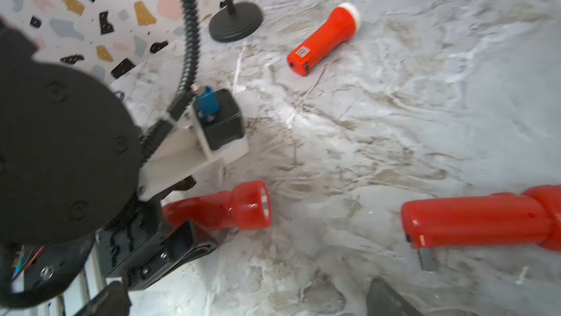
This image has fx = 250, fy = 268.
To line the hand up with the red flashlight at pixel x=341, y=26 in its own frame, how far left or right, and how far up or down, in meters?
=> Right by 0.136 metres, up by 0.080 metres.
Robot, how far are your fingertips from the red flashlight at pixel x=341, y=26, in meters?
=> 0.377 metres.
